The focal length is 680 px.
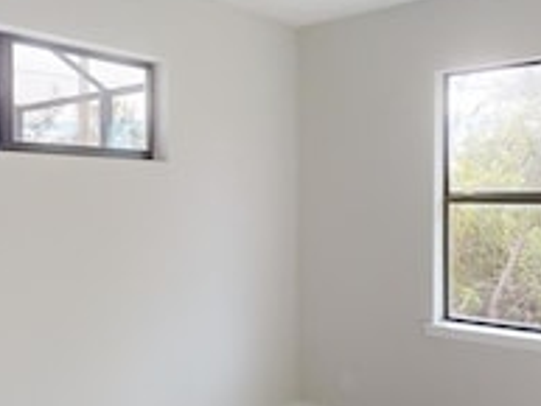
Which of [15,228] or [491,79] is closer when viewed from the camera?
[15,228]

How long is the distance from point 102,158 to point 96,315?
0.79m

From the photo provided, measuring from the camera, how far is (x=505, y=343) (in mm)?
3564

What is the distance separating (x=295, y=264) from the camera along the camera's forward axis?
15.3ft

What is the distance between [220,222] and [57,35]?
1.39m

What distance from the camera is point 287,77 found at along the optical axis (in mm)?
4621

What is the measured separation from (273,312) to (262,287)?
206 mm

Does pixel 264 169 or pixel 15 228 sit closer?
pixel 15 228

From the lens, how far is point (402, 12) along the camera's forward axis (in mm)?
4125

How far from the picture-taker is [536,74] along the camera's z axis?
3642 millimetres

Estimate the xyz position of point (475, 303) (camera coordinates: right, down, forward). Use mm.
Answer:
(1200, 598, 3854)

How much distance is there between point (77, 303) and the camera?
333 cm

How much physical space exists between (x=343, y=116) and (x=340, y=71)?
29 centimetres

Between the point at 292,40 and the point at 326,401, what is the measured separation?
2.44 m

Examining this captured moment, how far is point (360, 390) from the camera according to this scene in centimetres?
426

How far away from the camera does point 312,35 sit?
461cm

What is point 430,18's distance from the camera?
3995 mm

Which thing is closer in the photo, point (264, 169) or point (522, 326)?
point (522, 326)

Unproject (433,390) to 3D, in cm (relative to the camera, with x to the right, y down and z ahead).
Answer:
(97, 112, 389)

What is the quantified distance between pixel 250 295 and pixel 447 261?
1.25 metres

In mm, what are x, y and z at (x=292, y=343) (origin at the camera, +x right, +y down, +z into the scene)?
(168, 980, 4597)
